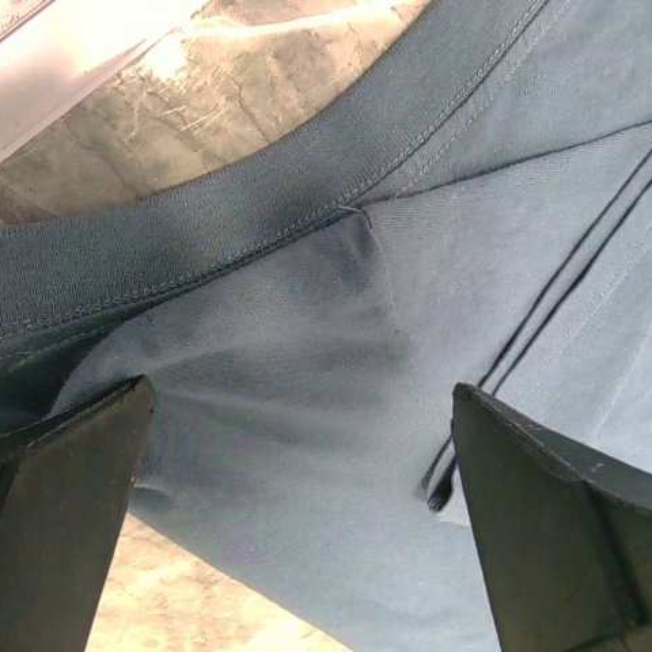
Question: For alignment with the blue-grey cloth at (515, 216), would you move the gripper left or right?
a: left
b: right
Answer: b

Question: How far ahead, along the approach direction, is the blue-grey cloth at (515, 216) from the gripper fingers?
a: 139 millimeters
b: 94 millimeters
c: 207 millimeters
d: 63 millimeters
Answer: d

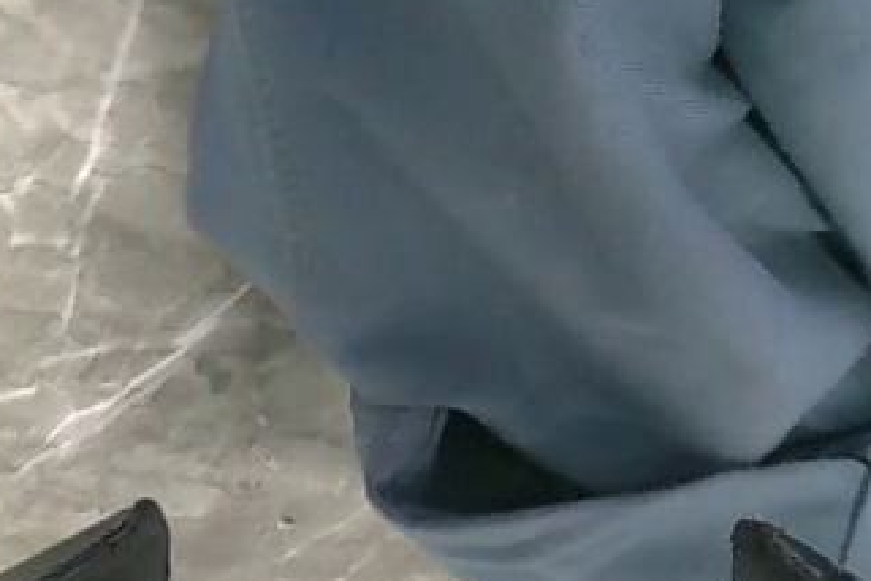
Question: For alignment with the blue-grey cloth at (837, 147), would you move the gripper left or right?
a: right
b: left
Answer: a

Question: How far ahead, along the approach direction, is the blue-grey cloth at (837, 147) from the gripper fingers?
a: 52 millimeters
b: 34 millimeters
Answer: a

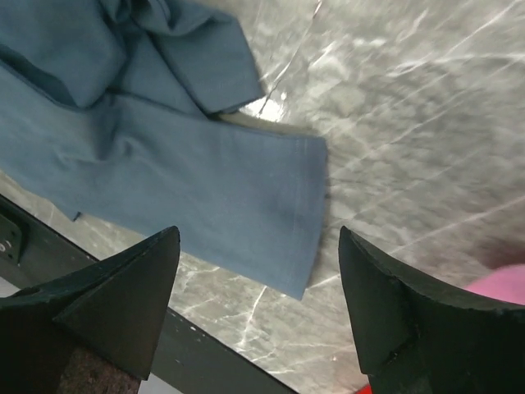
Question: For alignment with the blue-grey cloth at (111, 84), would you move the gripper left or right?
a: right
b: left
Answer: b

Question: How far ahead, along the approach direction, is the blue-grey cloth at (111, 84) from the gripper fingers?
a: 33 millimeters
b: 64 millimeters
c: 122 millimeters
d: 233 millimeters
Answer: c

